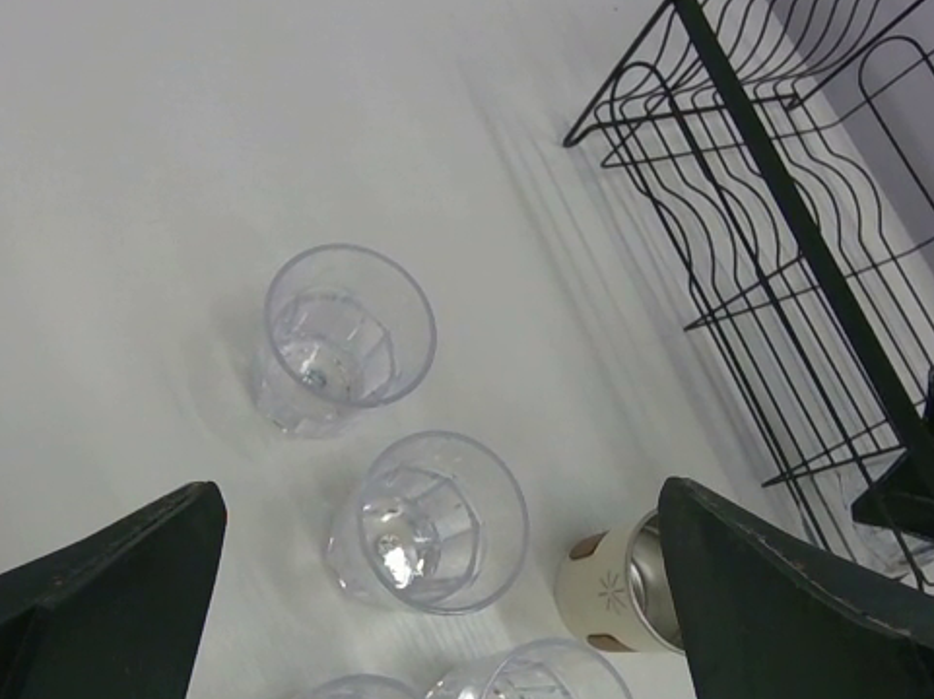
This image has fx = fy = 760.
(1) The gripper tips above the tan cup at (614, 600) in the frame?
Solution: Yes.
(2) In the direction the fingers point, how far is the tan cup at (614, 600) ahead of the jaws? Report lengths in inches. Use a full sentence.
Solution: Looking down the gripper's axis, the fingertips are behind the tan cup at (614, 600) by 3.6 inches.
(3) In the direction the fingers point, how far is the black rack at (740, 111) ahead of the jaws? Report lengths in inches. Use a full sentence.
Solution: Looking down the gripper's axis, the fingertips are behind the black rack at (740, 111) by 12.5 inches.
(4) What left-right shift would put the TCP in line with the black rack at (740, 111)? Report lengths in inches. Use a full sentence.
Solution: In the left-right direction, the black rack at (740, 111) is displaced from the claw by 6.6 inches right.
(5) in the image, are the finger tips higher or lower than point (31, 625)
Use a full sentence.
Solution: In the image, the finger tips appear higher than point (31, 625).
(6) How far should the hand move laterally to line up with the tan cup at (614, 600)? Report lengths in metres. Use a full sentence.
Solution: The TCP must translate sideways to align with the tan cup at (614, 600), by 0.091 metres right.
